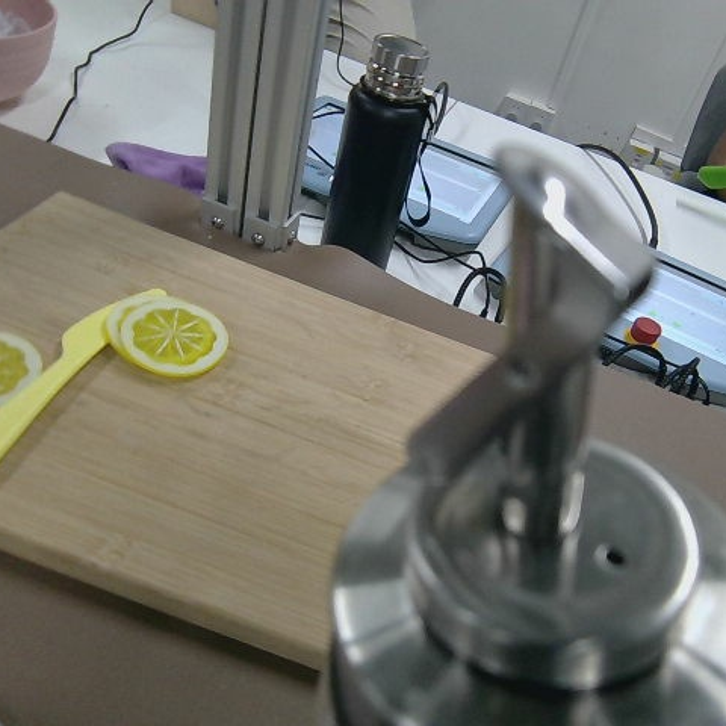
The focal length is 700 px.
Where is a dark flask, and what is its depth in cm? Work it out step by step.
Position in the image: (386, 117)
Edges: (340, 137), (416, 158)
Apparent span = √((416 − 340)² + (158 − 137)²) = 79 px
Real span ≈ 6.9 cm
Depth = focal length × real span / apparent span = 700 × 6.9 / 79 = 61.1 cm
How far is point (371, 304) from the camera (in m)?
0.507
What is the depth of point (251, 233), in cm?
51.6
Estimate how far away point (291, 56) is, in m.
0.433
